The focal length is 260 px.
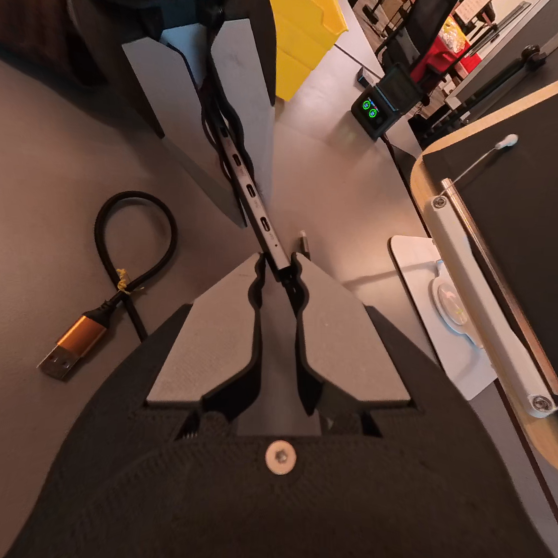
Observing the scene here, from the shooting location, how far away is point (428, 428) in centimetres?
5.8

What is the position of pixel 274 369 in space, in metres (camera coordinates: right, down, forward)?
(-0.004, 0.068, 0.195)

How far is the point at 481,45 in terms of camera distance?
1634 millimetres

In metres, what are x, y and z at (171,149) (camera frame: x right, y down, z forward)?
(-0.058, -0.069, 0.139)

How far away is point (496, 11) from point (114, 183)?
6.517m

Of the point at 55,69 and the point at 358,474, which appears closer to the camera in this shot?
the point at 358,474

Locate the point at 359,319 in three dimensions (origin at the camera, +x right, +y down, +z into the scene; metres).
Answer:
(0.027, 0.014, 0.089)

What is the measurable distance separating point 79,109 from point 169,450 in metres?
0.248

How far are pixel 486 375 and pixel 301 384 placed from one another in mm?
400

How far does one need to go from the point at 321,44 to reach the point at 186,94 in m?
0.254

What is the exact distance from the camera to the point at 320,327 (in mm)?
85

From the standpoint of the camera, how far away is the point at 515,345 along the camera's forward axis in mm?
217

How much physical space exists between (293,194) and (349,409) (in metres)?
0.259

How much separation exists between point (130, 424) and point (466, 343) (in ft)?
1.393

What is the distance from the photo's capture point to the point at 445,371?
0.308m

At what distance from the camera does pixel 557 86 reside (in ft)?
0.810

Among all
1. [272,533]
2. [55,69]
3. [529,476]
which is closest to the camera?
[272,533]

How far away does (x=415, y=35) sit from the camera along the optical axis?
78.20 inches

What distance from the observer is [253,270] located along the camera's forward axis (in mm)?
115

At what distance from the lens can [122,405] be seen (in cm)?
6.2

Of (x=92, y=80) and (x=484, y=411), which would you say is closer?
(x=92, y=80)

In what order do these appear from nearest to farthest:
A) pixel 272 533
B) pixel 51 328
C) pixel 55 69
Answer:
pixel 272 533
pixel 51 328
pixel 55 69

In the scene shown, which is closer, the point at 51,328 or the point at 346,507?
the point at 346,507
